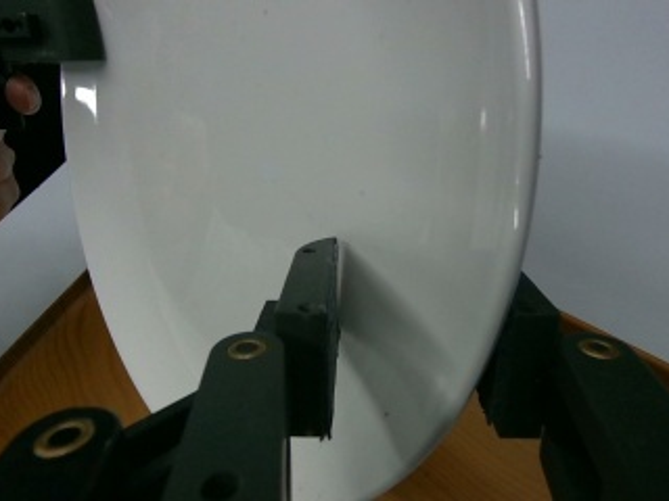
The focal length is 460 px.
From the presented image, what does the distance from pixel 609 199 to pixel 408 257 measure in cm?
18.3

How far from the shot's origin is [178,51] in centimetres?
16.4

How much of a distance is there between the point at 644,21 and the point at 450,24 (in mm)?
286

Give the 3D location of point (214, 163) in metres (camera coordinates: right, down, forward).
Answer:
(-0.041, -0.030, 0.159)

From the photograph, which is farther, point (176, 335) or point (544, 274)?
point (544, 274)

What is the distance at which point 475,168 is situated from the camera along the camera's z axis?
0.225ft

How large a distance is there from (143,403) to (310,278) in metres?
0.235

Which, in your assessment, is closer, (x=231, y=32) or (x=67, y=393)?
(x=231, y=32)

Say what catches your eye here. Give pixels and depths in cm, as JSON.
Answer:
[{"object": "plate", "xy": [283, 134], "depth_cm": 11.9}]

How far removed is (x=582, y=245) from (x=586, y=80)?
0.120m

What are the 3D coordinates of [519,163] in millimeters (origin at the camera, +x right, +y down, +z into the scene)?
(26, -12, 61)

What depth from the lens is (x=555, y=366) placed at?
0.227 feet

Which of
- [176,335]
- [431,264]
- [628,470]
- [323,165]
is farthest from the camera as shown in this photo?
[176,335]

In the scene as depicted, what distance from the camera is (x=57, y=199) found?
486 mm

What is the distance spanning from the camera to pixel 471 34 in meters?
0.065

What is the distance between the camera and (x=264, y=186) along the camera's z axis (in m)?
0.135

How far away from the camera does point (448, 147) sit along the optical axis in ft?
0.240

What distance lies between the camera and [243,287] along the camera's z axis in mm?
156
